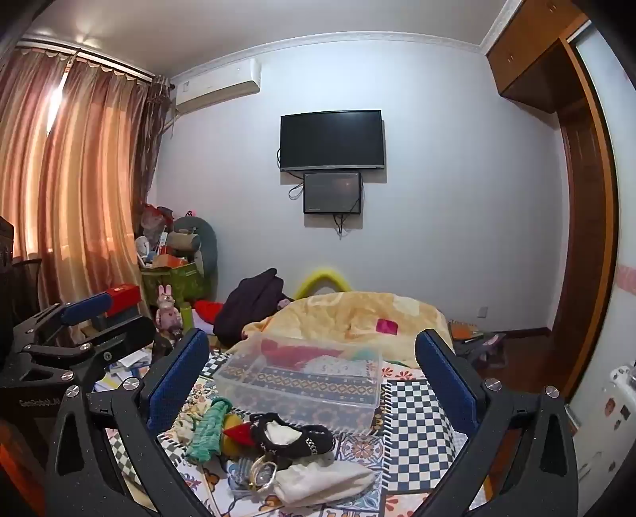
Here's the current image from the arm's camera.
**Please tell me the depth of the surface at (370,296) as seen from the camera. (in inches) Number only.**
39.4

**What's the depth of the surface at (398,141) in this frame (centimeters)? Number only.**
150.5

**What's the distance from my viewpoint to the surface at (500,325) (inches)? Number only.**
61.8

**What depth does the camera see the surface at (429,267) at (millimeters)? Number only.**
1629

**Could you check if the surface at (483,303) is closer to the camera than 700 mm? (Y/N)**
N.

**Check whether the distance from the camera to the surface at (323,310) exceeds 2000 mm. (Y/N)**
N.

